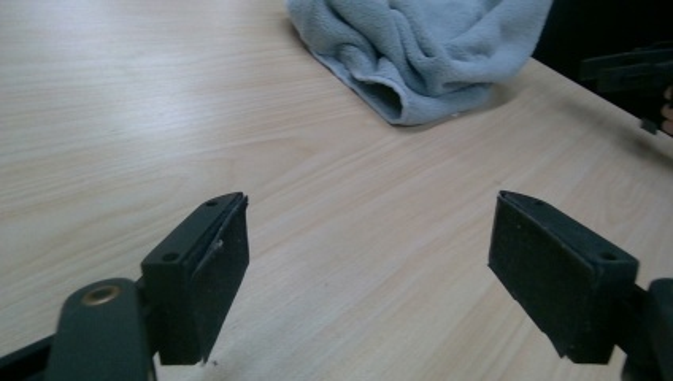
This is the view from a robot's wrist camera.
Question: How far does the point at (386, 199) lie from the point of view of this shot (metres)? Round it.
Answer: 0.22 metres.

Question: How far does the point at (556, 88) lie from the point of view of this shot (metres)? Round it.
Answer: 0.49 metres.

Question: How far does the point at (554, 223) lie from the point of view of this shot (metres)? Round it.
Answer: 0.08 metres.

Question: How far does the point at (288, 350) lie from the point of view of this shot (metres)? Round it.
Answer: 0.14 metres.

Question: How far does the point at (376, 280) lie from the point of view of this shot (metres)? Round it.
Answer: 0.18 metres.

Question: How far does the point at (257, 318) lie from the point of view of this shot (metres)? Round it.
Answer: 0.15 metres.

